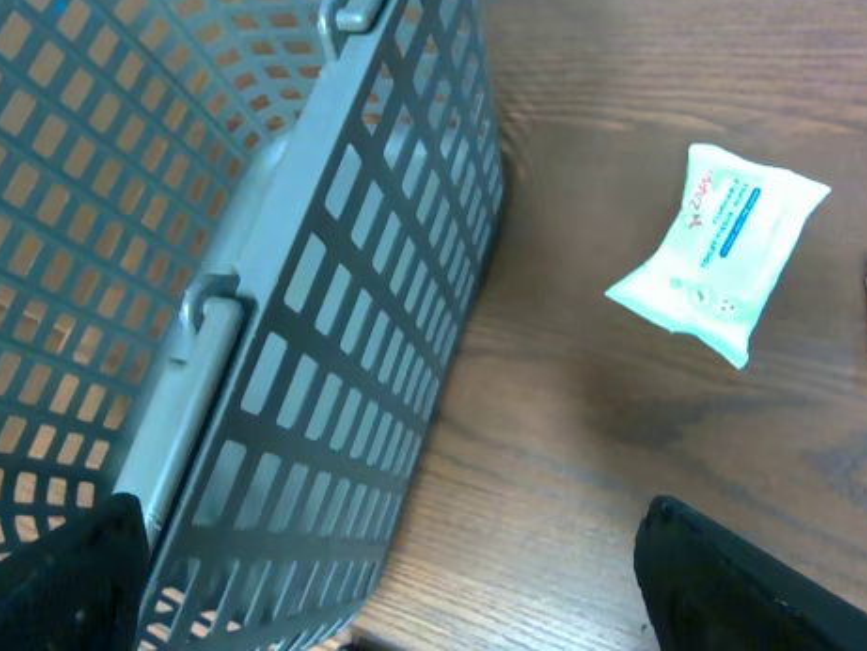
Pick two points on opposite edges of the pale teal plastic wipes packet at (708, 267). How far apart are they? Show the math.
Physical size ≈ 12.1 cm
Endpoints: (674, 331), (763, 165)
Size in pixels = sqrt((763 - 674)^2 + (331 - 165)^2) = 188 px
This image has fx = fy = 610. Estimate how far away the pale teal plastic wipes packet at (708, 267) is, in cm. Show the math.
Distance from the camera = focal length * physical size / size in pixels = 610 * 12.1 / 188 = 39.3 cm
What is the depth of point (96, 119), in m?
0.40
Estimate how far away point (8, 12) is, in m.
0.34
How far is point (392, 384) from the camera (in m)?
0.30
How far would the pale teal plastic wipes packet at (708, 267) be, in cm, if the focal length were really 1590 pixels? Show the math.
Distance from the camera = focal length * physical size / size in pixels = 1590 * 12.1 / 188 = 102.3 cm
